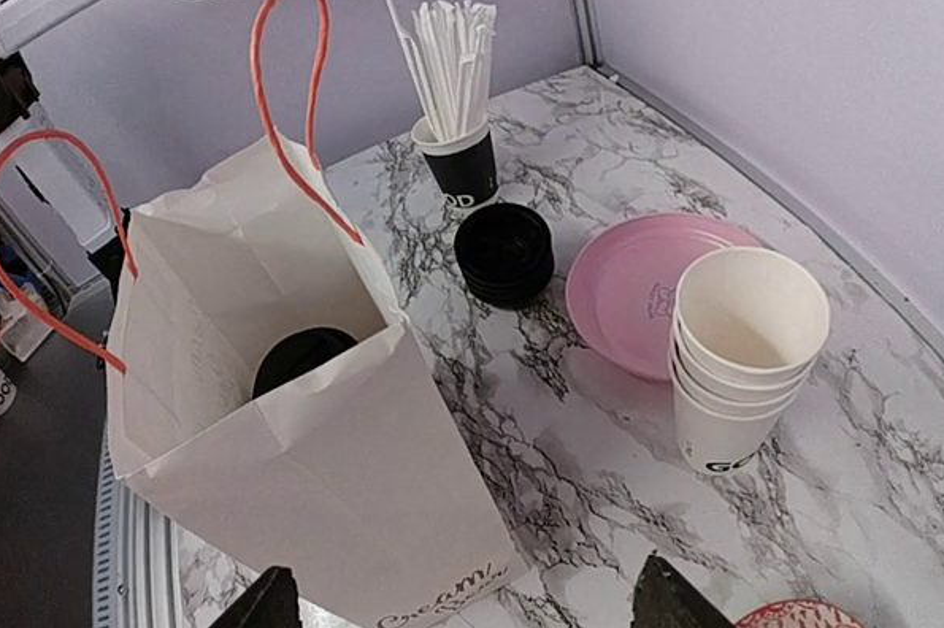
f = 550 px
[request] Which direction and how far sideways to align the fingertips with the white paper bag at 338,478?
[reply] Left 4.6 cm
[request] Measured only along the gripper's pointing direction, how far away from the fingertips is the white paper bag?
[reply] 8.8 cm
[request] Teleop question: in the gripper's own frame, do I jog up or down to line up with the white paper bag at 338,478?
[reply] Down
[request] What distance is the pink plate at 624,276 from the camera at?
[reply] 50.6 cm
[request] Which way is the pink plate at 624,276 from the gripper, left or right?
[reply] Right
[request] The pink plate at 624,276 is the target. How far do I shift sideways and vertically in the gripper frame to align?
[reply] Right 15.6 cm, down 9.7 cm
